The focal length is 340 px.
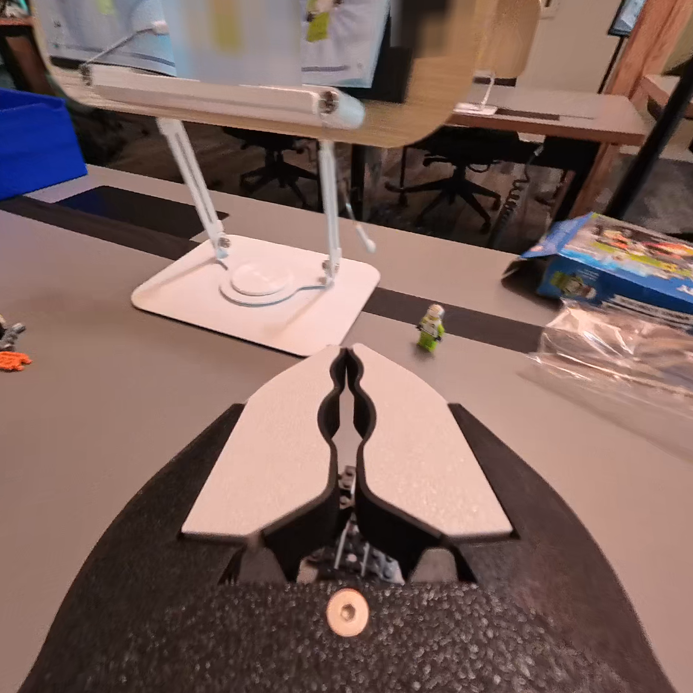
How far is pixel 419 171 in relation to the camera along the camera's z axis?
2934mm

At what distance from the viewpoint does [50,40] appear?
0.275 metres

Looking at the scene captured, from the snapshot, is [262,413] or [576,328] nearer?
[262,413]

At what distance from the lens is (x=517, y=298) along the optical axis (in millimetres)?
373

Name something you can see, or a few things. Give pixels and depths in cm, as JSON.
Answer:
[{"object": "blue bin", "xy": [4, 146], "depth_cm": 50.6}]

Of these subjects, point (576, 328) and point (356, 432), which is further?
point (576, 328)

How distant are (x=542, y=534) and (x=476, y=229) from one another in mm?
2329

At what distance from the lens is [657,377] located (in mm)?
278

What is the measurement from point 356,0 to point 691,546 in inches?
14.20

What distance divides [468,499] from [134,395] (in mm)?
271

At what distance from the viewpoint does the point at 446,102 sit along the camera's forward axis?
212 millimetres

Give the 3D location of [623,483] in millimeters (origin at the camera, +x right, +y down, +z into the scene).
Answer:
(180, 90, 217)

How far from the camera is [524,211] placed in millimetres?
2363

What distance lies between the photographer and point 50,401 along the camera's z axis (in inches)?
10.11

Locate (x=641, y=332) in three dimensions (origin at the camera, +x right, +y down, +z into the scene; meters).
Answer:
(0.259, -0.010, 0.304)

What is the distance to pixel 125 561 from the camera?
57mm

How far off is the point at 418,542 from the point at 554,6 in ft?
22.805

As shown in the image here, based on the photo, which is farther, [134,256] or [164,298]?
[134,256]
